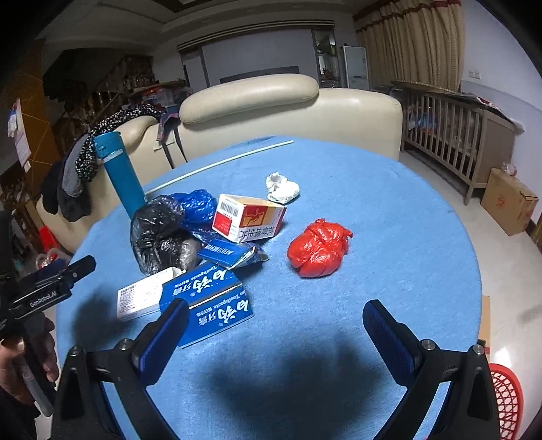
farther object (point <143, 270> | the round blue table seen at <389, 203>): round blue table seen at <389, 203>
